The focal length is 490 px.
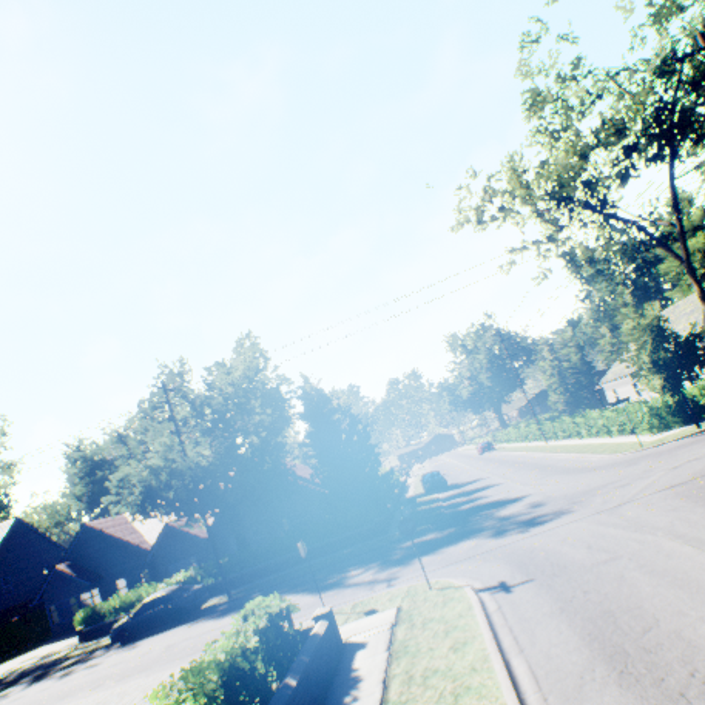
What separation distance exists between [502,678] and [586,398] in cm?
7815

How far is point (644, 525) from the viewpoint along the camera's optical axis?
12.3m

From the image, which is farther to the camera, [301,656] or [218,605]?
[218,605]

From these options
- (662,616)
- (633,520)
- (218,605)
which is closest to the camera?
(662,616)

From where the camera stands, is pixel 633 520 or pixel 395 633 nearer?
pixel 395 633

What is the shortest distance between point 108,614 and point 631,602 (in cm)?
3081

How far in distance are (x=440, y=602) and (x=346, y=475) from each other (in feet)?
58.3

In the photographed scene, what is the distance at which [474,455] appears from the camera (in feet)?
240

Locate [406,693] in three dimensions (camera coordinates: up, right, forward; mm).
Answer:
(-5680, 884, 7745)

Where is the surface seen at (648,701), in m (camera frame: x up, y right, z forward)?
(-4.23, 3.56, 5.69)

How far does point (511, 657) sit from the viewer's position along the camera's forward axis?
7.95m

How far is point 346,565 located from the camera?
22.0 meters

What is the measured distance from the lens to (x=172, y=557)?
3678cm

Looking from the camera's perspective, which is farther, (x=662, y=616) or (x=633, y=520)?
(x=633, y=520)

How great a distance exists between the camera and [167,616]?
23.0 m

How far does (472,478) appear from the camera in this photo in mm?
39763

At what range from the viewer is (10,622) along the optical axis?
3817cm

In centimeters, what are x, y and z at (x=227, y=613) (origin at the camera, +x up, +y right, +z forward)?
(-1170, -558, 2095)

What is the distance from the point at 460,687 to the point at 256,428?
23.9m

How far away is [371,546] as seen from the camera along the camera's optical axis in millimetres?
23942

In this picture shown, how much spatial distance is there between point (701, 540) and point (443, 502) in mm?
22889

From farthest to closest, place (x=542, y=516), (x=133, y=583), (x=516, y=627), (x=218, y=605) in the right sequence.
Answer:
1. (x=133, y=583)
2. (x=218, y=605)
3. (x=542, y=516)
4. (x=516, y=627)

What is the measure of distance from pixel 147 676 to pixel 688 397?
28.1 metres
